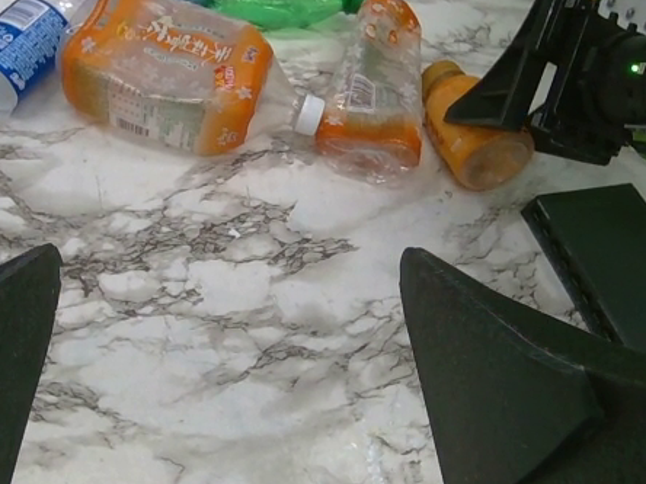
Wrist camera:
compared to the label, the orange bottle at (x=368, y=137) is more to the right in this shot.
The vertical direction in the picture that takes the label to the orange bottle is down.
